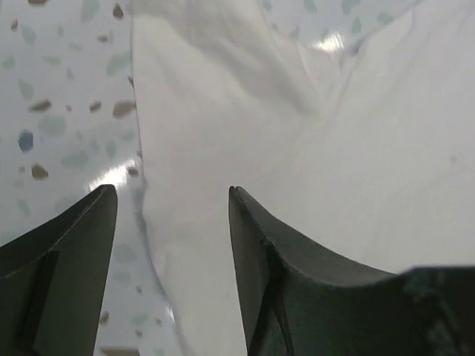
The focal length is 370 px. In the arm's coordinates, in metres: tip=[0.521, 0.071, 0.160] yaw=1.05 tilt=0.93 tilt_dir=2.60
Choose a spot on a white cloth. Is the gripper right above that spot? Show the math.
White cloth: pixel (360, 147)
Spot straight below the gripper: (171, 179)
Offset right in the picture ≈ 0.158 m
Offset up in the picture ≈ 0.027 m
Picture right, in the arm's axes = (cos(yaw), sin(yaw)) = (cos(1.05), sin(1.05)) = (0.498, 0.867)
Picture up, in the arm's axes = (-sin(yaw), cos(yaw)) = (-0.867, 0.498)
Move = offset right × picture right + offset up × picture up = 0.158 × (0.498, 0.867) + 0.027 × (-0.867, 0.498) = (0.055, 0.150) m
New position = tip + move = (0.521, 0.071) + (0.055, 0.150) = (0.576, 0.221) m
Length of the move = √(0.055² + 0.150²) = 0.160 m
Lined up (within 0.02 m)? 0.160 ≥ 0.02, so no
